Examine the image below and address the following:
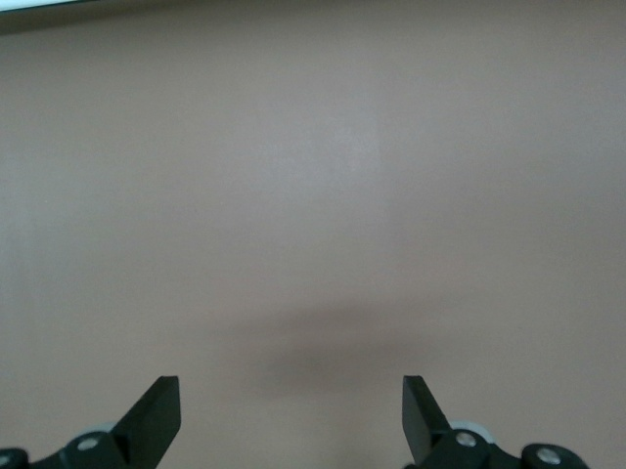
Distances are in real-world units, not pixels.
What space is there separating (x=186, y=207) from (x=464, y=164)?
463 mm

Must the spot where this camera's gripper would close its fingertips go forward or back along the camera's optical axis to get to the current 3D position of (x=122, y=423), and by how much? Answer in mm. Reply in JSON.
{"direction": "back", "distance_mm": 39}

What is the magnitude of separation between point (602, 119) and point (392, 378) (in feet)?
1.761

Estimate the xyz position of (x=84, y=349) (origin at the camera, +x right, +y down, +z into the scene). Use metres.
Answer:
(-0.407, 0.195, 0.661)

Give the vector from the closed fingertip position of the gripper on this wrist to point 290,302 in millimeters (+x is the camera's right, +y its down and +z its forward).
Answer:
(-32, 45, 474)

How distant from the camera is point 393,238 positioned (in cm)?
62.4

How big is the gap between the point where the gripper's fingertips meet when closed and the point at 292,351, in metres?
0.497

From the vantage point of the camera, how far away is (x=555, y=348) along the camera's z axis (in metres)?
0.622

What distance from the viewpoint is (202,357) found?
2.137 ft

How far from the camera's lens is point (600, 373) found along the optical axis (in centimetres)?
62.0

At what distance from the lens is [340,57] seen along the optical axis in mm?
609

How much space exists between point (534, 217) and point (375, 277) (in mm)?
275

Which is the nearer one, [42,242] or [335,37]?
[335,37]

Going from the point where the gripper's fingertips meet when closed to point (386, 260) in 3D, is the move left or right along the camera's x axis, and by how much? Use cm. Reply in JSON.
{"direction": "right", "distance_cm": 12.7}

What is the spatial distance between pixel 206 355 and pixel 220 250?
0.183 metres

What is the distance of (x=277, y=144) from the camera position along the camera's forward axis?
2.043ft

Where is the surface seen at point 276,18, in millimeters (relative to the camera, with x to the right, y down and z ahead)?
(-64, -358, 609)

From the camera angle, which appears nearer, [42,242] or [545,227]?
[545,227]

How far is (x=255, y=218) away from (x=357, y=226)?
16.9cm

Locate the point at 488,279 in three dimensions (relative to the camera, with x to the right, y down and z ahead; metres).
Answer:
(0.284, 0.068, 0.621)

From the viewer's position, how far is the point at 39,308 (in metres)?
0.660

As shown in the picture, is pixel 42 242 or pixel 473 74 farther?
pixel 42 242

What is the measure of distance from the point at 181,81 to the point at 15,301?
48.3 cm

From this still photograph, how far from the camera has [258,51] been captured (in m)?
0.614

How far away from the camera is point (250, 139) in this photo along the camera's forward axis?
24.57 inches
